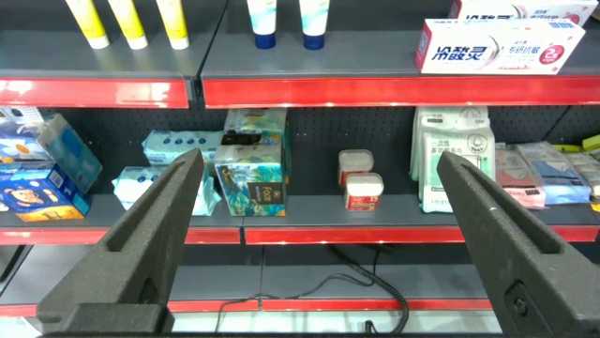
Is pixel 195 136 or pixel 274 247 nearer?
pixel 195 136

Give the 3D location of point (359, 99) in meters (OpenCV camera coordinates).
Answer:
(0.084, -0.104, 0.436)

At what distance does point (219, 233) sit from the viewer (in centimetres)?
70.2

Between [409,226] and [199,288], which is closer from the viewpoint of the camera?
[409,226]

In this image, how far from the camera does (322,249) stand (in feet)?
3.440

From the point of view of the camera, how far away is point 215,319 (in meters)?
1.003

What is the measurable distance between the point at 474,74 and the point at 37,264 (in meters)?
1.459

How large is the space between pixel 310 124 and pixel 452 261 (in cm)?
69.2

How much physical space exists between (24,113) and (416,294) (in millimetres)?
1156

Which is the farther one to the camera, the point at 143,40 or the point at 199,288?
the point at 199,288

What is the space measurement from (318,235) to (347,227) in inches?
2.72

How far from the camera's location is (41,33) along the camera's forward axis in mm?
510

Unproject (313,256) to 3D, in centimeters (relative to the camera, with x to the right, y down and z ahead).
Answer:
(4.4, 28.4, 103.2)

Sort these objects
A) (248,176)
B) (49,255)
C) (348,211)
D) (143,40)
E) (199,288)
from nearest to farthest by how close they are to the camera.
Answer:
(143,40)
(248,176)
(348,211)
(199,288)
(49,255)

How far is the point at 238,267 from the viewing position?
3.296ft

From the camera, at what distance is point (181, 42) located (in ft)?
1.542

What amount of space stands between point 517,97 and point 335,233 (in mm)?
433

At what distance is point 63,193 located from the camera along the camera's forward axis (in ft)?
2.198

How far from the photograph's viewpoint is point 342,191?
2.577 feet

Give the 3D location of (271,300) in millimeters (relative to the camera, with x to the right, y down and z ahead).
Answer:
(-91, 399, 948)

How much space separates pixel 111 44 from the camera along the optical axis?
484 millimetres

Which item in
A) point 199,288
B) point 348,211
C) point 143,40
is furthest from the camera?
point 199,288

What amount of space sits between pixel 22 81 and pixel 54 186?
0.308 metres
